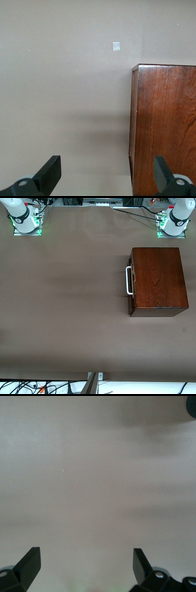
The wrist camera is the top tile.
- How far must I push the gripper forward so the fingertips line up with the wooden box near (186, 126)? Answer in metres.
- 0.222 m.
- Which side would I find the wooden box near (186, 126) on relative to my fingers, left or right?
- Right.
